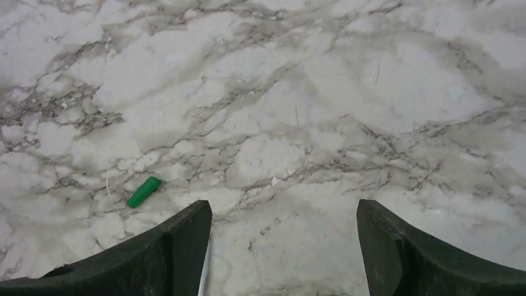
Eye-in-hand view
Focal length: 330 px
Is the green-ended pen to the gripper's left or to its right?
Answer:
Left.
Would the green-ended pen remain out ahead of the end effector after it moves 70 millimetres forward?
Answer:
Yep.
